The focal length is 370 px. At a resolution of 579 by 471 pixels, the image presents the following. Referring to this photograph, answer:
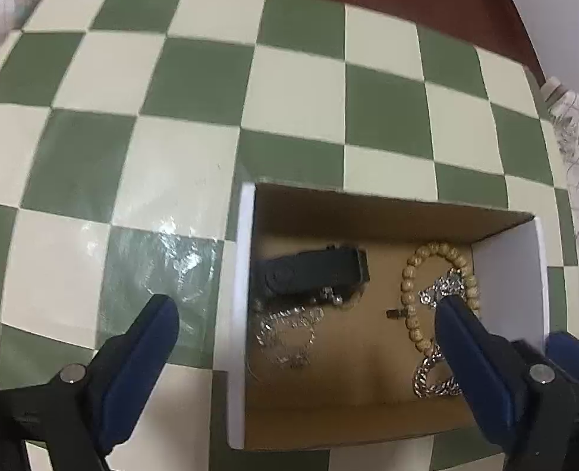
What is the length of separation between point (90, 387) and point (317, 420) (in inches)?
5.76

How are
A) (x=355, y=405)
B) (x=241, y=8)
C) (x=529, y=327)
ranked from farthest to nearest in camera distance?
(x=241, y=8) → (x=355, y=405) → (x=529, y=327)

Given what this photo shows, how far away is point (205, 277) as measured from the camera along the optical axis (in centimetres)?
22.3

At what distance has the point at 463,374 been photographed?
3.54 inches

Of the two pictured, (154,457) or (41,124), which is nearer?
(154,457)

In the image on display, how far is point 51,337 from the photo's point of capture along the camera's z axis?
194 mm

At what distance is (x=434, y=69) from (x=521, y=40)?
1.10 metres

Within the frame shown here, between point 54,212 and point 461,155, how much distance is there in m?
0.32

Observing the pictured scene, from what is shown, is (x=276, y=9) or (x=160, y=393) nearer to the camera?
(x=160, y=393)

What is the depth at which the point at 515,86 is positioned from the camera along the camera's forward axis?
1.056 ft

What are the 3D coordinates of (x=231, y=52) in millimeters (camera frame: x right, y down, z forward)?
(-48, -145, 264)

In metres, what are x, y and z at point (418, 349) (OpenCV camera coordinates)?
(0.088, 0.081, 0.234)

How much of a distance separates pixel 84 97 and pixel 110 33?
0.223 ft

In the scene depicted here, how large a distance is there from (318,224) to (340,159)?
0.07 m

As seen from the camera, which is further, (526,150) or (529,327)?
(526,150)

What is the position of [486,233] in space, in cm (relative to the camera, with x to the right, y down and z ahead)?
(13.8, 0.2, 23.1)

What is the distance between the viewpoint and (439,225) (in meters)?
0.22

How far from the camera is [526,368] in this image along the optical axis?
72mm

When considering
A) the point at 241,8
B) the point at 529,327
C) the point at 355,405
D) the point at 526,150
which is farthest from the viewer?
the point at 526,150

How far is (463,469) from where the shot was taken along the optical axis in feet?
0.72

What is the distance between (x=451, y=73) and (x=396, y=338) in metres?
0.25

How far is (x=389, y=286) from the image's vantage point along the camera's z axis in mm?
242

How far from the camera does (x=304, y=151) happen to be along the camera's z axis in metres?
0.25
